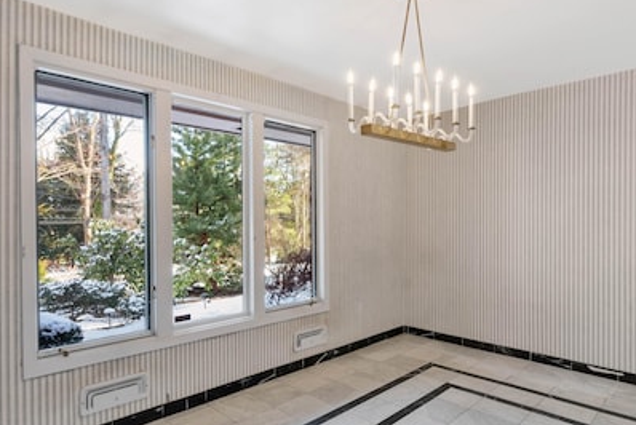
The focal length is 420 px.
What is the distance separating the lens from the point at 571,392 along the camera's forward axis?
3542mm

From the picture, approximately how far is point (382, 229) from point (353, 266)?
0.67m

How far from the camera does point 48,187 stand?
8.64ft

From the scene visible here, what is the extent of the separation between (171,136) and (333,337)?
2571 mm

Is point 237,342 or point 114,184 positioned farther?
point 237,342

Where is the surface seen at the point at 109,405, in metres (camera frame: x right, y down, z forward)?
(-1.41, 1.31, 2.71)

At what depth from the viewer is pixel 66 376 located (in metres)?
2.56

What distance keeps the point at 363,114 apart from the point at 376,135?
2.85m

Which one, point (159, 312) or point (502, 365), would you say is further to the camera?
point (502, 365)

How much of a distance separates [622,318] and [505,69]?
8.10 ft

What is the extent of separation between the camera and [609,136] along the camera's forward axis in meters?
3.94

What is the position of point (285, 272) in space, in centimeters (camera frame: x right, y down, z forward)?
(-33, 60, 407)

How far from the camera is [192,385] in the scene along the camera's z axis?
3172mm

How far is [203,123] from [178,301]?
4.87 ft

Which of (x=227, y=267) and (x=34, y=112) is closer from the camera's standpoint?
(x=34, y=112)

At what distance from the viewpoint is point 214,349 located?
3340 mm

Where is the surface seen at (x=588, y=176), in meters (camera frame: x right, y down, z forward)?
(2.55, -0.33, 4.05)

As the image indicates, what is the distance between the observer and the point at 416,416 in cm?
308

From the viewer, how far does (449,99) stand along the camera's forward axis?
4723 millimetres

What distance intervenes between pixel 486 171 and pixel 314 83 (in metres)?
2.16

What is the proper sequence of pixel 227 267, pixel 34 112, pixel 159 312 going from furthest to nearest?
pixel 227 267, pixel 159 312, pixel 34 112

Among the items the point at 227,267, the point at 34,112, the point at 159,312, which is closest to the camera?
the point at 34,112

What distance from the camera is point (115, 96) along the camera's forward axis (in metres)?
2.98
